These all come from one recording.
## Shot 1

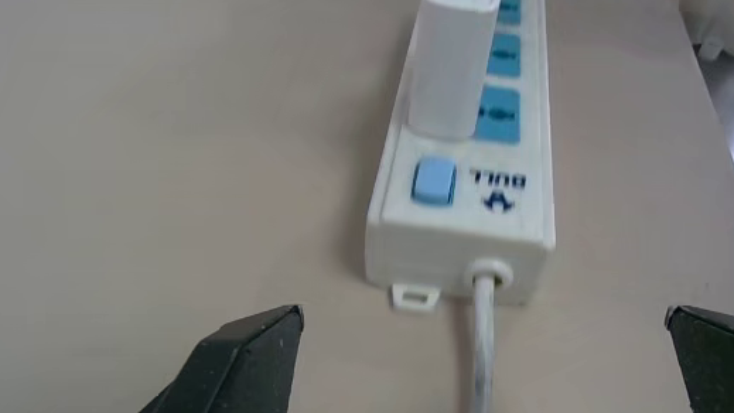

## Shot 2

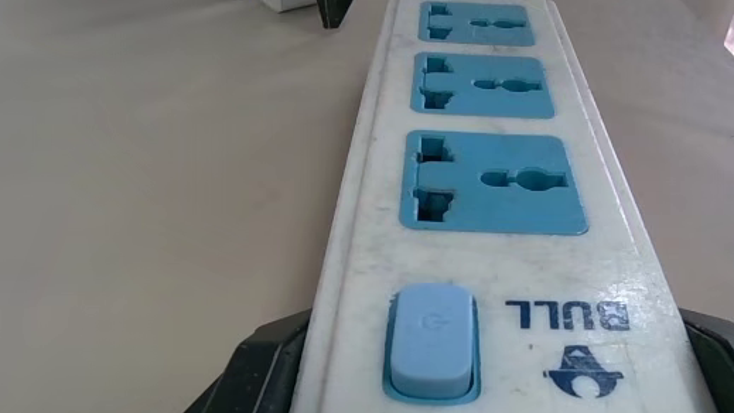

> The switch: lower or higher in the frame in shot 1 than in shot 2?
Higher
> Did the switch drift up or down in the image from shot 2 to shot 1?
Up
